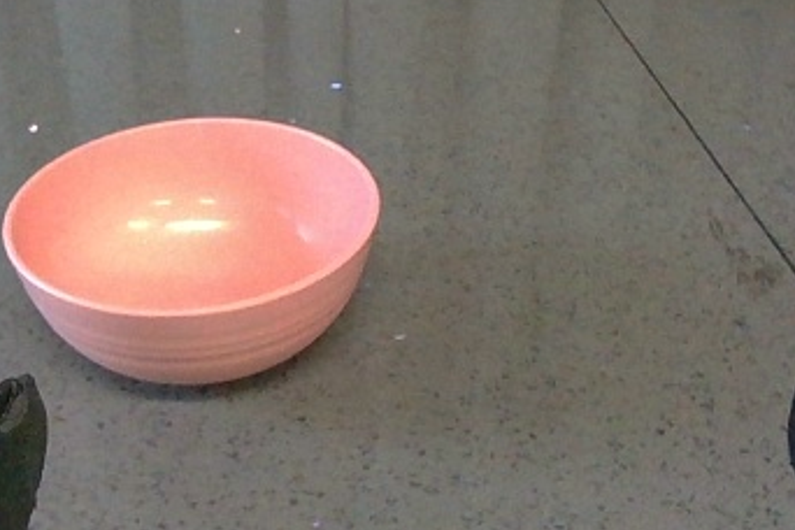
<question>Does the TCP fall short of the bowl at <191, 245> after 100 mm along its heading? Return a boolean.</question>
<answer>true</answer>
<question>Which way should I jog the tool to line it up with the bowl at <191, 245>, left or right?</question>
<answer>left</answer>
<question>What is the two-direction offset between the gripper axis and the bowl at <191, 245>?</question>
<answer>60 mm left, 146 mm down</answer>
